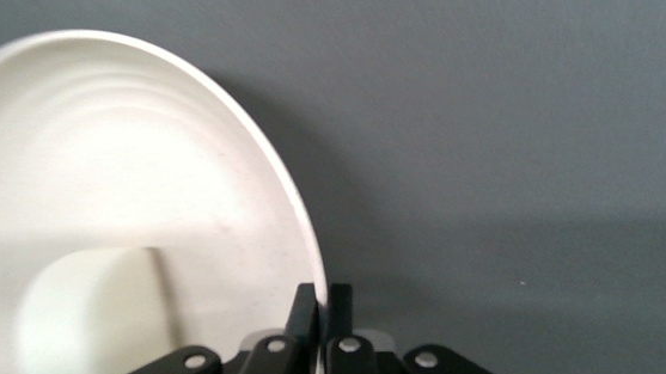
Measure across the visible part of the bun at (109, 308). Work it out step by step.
Actual size ≈ 6.9 cm
Edge pixels: (17, 353), (163, 282)
Size in the image = √((163 - 17)² + (353 - 282)²) = 162 px
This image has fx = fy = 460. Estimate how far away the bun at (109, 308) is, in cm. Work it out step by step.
Depth = focal length · actual size / size in the image = 460 · 6.9 / 162 = 19.6 cm
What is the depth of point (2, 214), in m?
0.192
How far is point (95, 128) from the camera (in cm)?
18.8
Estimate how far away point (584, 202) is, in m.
0.201
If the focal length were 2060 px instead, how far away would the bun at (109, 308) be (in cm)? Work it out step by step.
Depth = focal length · actual size / size in the image = 2060 · 6.9 / 162 = 87.7 cm
